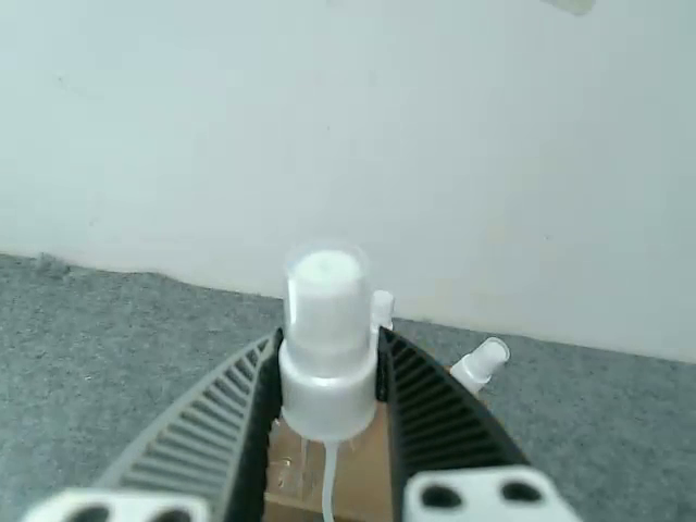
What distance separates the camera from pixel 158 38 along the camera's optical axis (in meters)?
0.42

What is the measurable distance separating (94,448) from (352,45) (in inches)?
15.12

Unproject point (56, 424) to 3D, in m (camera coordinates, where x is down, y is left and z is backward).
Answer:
(0.116, 0.207, -0.351)

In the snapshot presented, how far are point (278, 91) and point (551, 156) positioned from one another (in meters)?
0.29

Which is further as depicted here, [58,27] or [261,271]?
[261,271]

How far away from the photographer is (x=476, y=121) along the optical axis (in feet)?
1.61

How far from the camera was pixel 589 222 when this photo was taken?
0.57 m

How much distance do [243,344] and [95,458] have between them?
152mm

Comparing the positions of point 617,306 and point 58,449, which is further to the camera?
point 617,306

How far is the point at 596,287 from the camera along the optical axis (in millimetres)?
629

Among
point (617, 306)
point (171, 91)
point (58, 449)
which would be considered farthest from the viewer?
point (617, 306)

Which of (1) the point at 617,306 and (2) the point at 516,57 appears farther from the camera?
(1) the point at 617,306

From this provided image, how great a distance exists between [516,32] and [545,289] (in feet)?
1.05

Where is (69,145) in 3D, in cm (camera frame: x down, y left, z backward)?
(-11.1, 26.5, -47.2)

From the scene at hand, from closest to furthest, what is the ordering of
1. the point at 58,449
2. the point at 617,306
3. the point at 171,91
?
the point at 58,449, the point at 171,91, the point at 617,306

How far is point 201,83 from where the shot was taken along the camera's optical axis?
17.66 inches

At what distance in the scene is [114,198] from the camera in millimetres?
508

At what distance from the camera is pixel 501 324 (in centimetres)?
65.2

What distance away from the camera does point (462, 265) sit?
0.60 meters

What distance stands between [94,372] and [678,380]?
2.064ft

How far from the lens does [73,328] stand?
42.1cm

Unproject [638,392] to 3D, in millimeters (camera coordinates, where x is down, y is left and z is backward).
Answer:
(146, -327, -552)

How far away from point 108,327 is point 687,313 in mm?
707
